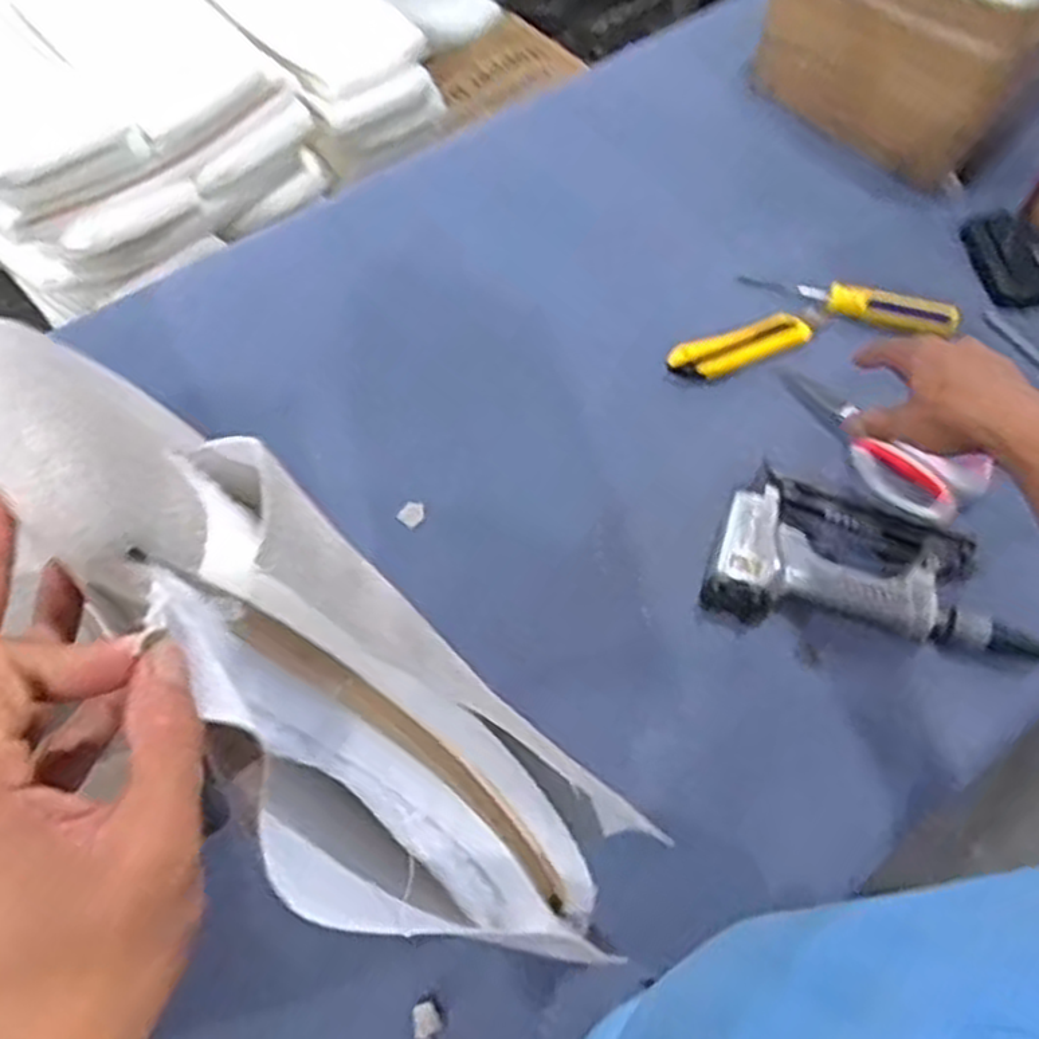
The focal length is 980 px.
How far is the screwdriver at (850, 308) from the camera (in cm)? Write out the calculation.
Edge pixels: (738, 280), (960, 324)
Actual size across the line of sight: about 20.7 cm
Size in the image = sqrt((960 - 738)^2 + (324 - 280)^2) = 226 px
Depth = focal length * actual size / size in the image = 980 * 20.7 / 226 = 89.8 cm
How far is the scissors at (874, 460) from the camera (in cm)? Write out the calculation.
Edge pixels: (781, 380), (994, 473)
Actual size across the line of sight: about 19.7 cm
Size in the image = sqrt((994 - 781)^2 + (473 - 380)^2) = 232 px
Depth = focal length * actual size / size in the image = 980 * 19.7 / 232 = 83.2 cm
